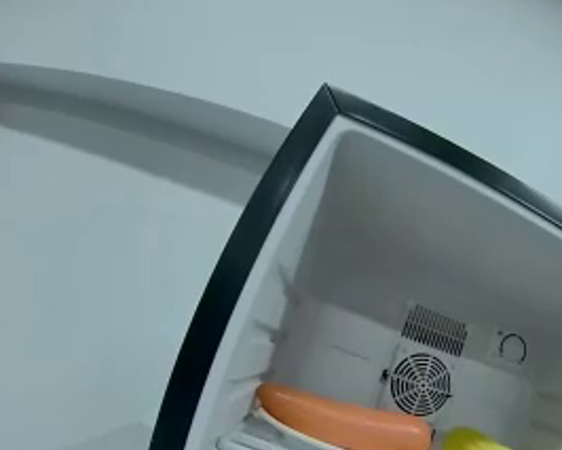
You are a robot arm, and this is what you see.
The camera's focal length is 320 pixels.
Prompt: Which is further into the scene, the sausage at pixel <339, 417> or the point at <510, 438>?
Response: The point at <510, 438>.

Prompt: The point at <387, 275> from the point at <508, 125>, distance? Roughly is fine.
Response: 0.64 metres.

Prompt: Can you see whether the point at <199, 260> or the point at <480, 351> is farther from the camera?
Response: The point at <199, 260>.

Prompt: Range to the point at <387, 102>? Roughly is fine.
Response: 0.75 metres.

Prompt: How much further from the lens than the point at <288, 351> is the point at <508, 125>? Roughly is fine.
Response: 0.34 metres.

